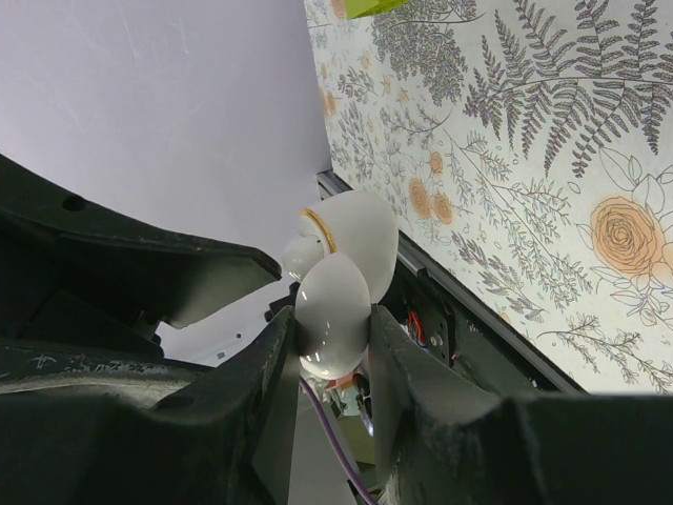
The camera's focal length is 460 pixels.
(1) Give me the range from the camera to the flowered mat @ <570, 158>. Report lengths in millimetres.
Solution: 235 millimetres
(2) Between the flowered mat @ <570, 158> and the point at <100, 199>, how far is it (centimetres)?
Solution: 63 centimetres
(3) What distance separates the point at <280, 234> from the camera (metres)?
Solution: 0.79 metres
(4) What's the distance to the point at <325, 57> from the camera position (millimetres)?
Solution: 540 millimetres
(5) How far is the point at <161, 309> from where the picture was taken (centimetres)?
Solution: 18 centimetres
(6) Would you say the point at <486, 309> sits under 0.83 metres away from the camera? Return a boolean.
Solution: true
